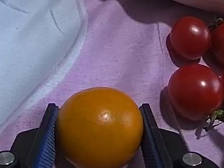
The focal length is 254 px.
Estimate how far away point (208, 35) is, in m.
0.154
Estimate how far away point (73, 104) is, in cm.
10.5
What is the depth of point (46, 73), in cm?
14.6
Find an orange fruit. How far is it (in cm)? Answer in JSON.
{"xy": [99, 131], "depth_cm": 9.5}
